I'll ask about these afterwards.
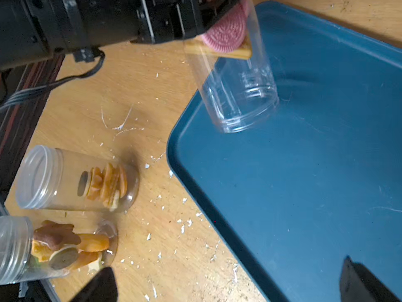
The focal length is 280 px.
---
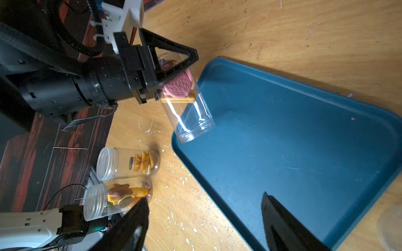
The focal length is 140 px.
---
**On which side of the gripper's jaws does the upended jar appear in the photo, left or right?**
Left.

